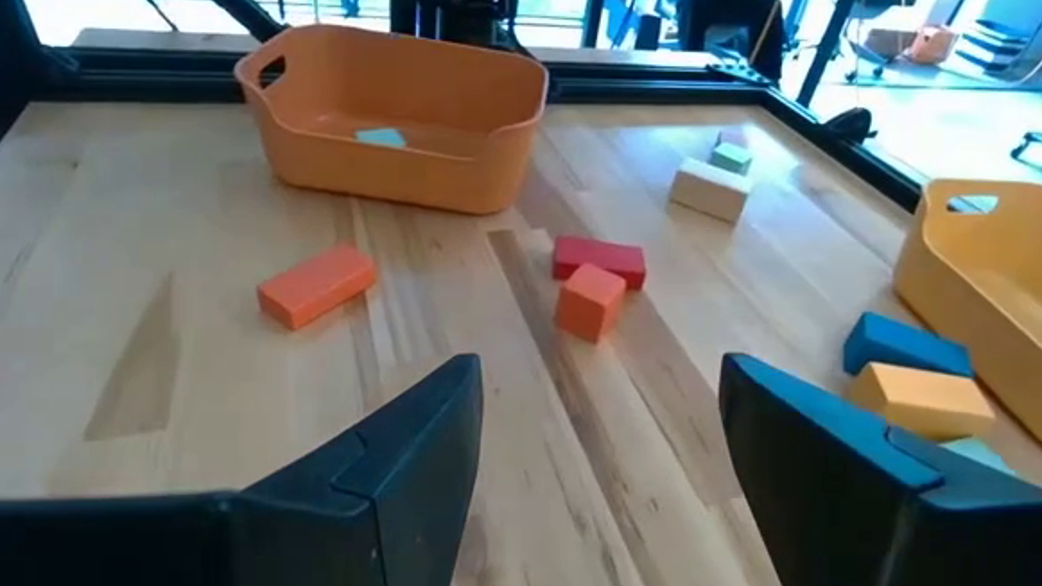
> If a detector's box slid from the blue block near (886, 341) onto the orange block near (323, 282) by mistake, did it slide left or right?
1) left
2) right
1
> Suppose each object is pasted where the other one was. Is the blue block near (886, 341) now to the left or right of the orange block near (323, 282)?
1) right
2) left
2
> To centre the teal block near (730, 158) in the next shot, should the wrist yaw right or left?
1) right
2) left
1
